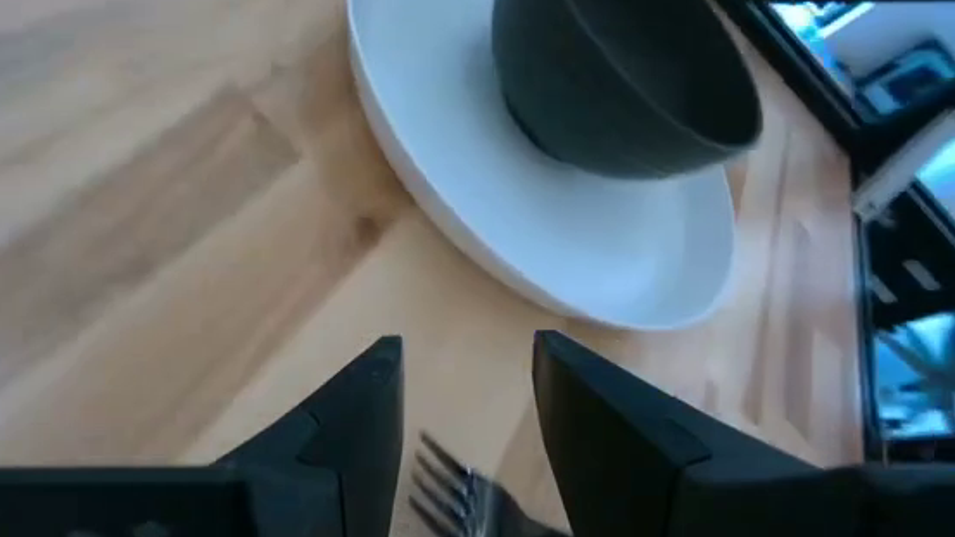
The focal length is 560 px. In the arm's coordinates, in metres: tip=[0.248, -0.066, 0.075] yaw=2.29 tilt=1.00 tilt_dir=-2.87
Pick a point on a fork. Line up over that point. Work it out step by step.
Fork: at (480, 522)
Going straight down, the gripper lands at: (292, 436)
Error right in the image ≈ 0.072 m
Error up in the image ≈ -0.022 m
Image right, in the arm's axes = (cos(yaw), sin(yaw)) = (cos(2.29), sin(2.29)) = (-0.659, 0.752)
Image up, in the arm's axes = (-sin(yaw), cos(yaw)) = (-0.752, -0.659)
Move = error right × image right + error up × image up = 0.072 × (-0.659, 0.752) + (-0.022) × (-0.752, -0.659) = (-0.031, 0.069) m
New position = tip + move = (0.248, -0.066) + (-0.031, 0.069) = (0.217, 0.003) m
Length of the move = √((-0.031)² + 0.069²) = 0.076 m
Lined up already (within 0.02 m)? 0.076 ≥ 0.02, so no
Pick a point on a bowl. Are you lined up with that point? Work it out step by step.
Bowl: at (629, 92)
Going straight down, the gripper lands at: (292, 436)
Error right in the image ≈ 0.087 m
Error up in the image ≈ 0.122 m
Image right, in the arm's axes = (cos(yaw), sin(yaw)) = (cos(2.29), sin(2.29)) = (-0.659, 0.752)
Image up, in the arm's axes = (-sin(yaw), cos(yaw)) = (-0.752, -0.659)
Move = error right × image right + error up × image up = 0.087 × (-0.659, 0.752) + 0.122 × (-0.752, -0.659) = (-0.149, -0.015) m
New position = tip + move = (0.248, -0.066) + (-0.149, -0.015) = (0.099, -0.081) m
Length of the move = √((-0.149)² + (-0.015)²) = 0.150 m
Lined up (within 0.02 m)? 0.150 ≥ 0.02, so no
